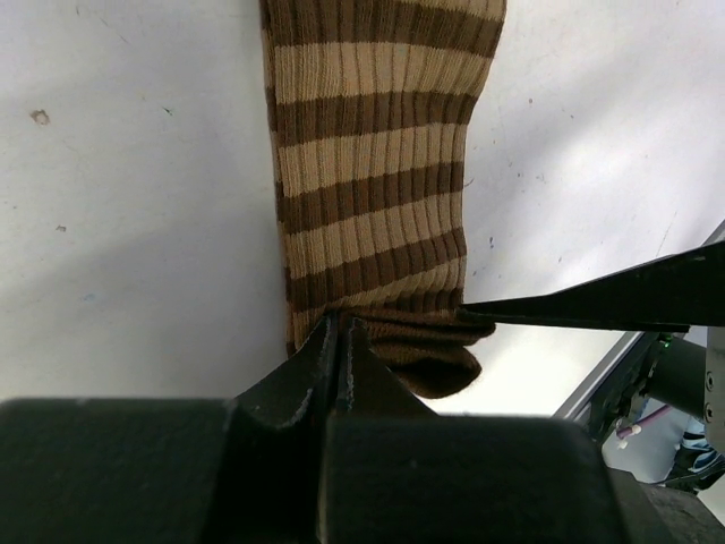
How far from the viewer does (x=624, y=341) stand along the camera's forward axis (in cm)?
38.8

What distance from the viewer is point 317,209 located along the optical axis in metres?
0.14

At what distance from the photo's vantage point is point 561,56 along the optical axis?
7.74 inches

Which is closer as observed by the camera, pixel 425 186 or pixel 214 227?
pixel 214 227

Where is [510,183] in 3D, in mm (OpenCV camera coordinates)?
(68, -42, 201)

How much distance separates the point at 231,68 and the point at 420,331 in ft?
0.33

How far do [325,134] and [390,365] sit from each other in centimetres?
8.3

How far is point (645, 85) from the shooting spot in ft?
0.85

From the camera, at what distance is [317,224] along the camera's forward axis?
0.14m

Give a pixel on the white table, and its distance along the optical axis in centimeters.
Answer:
(126, 227), 10.4 centimeters

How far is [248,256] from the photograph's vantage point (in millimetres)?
128

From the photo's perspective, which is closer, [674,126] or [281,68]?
[281,68]

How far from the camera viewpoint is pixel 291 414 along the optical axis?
0.230 ft

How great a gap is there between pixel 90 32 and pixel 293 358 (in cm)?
8.1

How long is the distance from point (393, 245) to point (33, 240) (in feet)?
0.34

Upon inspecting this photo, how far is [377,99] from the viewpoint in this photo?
0.14m

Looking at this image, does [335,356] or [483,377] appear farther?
[483,377]

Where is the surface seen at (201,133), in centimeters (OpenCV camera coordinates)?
(-3.9, -3.5, 10.9)
